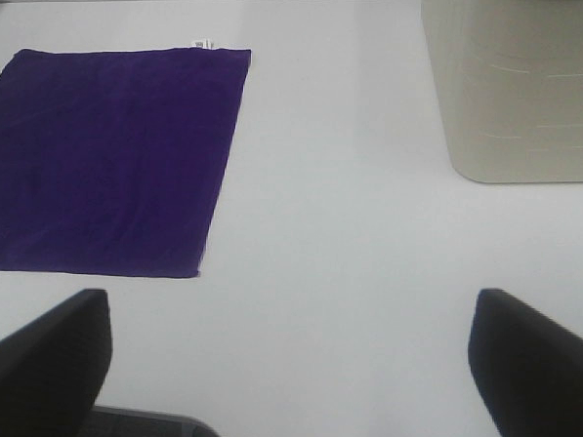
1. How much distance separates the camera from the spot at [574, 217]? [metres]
about 0.413 meters
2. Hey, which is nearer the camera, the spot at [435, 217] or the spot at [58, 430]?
the spot at [58, 430]
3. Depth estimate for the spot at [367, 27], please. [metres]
about 0.599 meters
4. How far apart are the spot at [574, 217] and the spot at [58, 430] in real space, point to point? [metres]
about 0.426 meters
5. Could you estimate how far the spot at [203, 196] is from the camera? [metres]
about 0.457 meters
